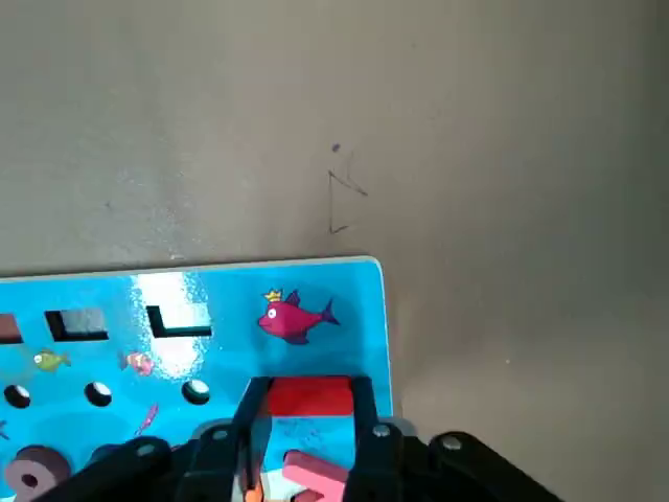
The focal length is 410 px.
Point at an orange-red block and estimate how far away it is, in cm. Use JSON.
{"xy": [310, 397], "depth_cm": 15.4}
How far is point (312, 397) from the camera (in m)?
0.15
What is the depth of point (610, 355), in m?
0.15
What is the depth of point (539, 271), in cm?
14.3
